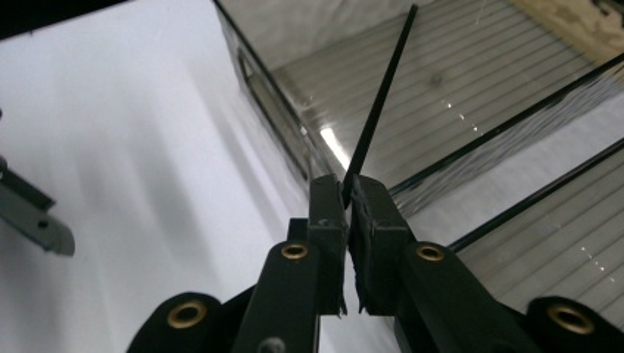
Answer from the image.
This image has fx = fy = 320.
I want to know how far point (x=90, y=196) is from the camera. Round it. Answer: Around 21 cm.
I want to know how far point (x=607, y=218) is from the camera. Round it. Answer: Around 19 cm.
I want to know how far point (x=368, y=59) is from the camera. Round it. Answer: Around 25 cm.
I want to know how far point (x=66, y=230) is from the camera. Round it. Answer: Around 12 cm.
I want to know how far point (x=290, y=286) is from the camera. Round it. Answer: Around 6 cm.
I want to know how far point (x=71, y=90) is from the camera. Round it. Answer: Around 25 cm.
